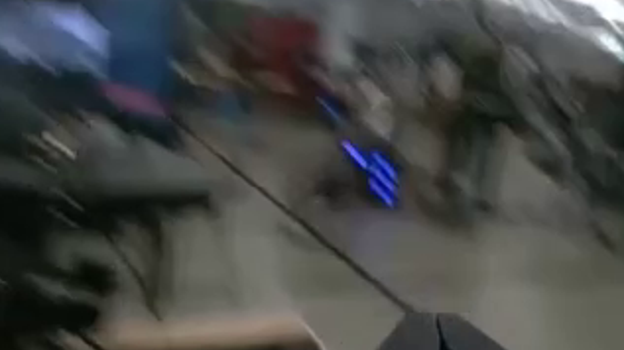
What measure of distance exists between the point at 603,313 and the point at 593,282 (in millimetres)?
365

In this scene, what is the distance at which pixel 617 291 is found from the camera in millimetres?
3358

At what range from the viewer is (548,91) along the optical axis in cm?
413.8

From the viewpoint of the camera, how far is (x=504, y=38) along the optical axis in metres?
4.221

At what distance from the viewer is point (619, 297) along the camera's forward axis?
10.855 ft

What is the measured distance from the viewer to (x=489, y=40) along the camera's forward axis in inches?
166.47

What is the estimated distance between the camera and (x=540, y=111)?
162.62 inches

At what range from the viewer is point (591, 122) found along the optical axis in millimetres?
4028

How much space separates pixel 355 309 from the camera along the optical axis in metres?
2.804

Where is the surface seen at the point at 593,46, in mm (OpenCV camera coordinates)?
(1857, -851, 4124)

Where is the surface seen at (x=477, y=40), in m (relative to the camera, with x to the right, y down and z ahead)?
(1.103, -0.890, 4.235)

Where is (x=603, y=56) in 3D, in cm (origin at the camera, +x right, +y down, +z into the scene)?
(191.6, -78.4, 410.2)

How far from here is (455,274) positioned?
132.31 inches
